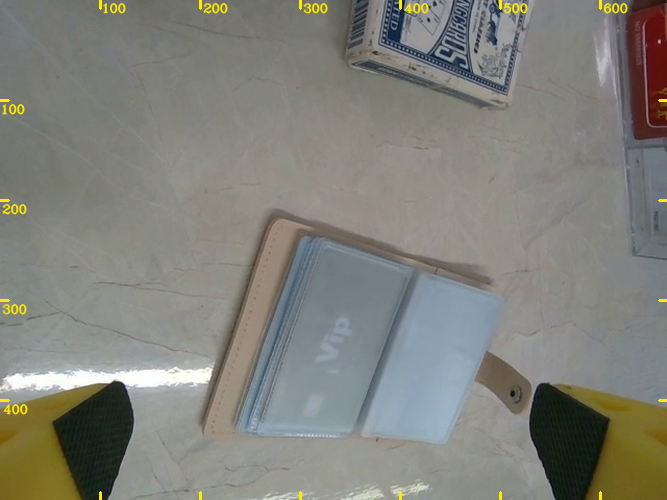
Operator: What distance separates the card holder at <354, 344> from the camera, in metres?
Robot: About 0.203 m.
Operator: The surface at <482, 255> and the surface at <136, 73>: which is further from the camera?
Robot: The surface at <482, 255>.
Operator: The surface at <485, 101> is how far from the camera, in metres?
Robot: About 0.198 m.
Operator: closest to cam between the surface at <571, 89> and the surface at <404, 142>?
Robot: The surface at <404, 142>.
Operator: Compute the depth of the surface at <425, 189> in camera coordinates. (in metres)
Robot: About 0.215 m.
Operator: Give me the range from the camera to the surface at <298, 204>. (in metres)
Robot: About 0.182 m.
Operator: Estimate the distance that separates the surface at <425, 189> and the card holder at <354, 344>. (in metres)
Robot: About 0.088 m.
